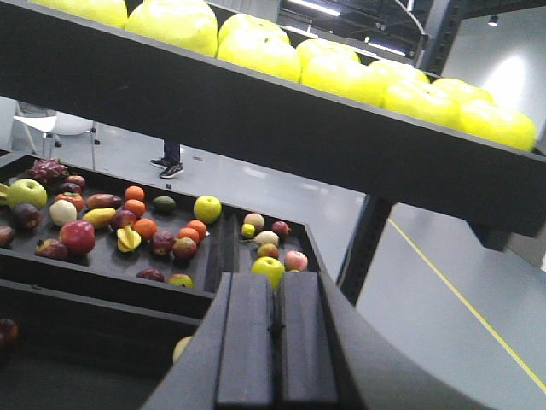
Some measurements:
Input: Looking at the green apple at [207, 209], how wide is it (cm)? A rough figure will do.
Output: 11
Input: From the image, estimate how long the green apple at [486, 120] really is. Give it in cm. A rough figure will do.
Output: 10
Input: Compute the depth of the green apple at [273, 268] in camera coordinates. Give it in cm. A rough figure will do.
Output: 128
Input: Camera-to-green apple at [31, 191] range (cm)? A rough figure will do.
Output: 132
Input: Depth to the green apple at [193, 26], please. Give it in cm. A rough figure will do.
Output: 48
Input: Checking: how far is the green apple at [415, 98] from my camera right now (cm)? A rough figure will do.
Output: 52
